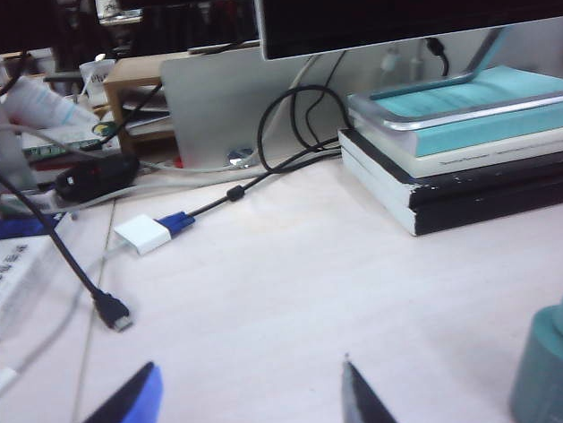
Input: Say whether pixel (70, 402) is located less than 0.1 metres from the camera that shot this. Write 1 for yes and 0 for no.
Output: 0
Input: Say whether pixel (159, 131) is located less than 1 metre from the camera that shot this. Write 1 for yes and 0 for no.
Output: 1
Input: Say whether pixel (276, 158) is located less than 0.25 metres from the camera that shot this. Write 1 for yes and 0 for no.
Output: 0
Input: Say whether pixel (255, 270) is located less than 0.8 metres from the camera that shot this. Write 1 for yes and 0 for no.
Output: 1
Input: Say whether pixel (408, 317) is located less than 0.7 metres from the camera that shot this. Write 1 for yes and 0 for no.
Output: 1
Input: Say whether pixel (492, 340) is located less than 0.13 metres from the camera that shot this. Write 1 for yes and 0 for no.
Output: 0
